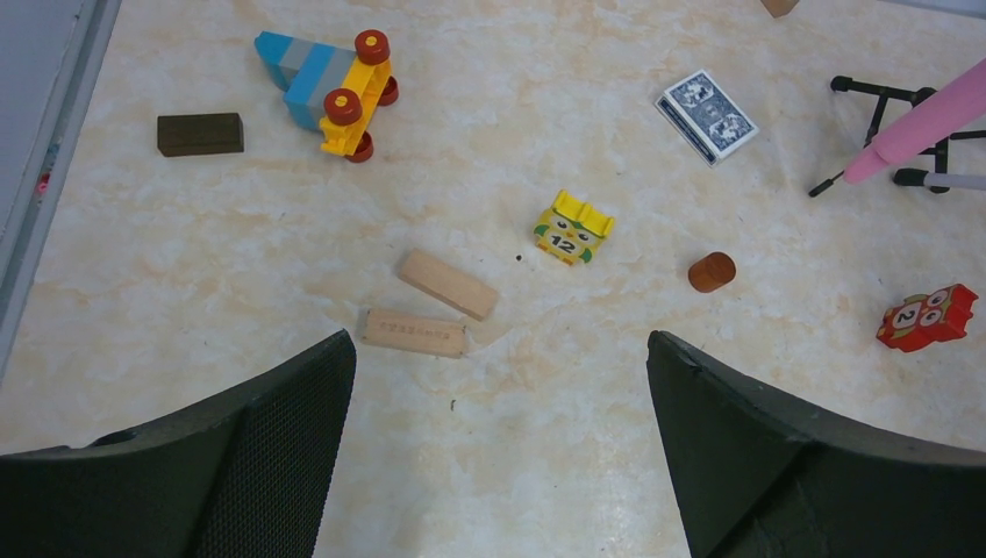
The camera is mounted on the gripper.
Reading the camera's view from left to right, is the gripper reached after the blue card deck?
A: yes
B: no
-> B
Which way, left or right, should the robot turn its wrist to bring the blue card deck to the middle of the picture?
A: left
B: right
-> B
